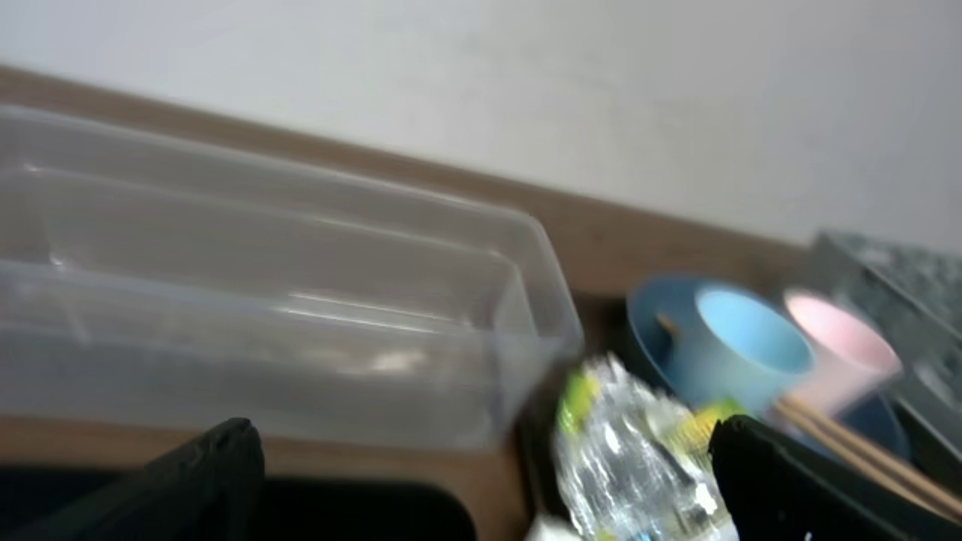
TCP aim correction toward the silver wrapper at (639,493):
right by 78 mm, then down by 134 mm
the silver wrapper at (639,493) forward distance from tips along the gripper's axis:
98 mm
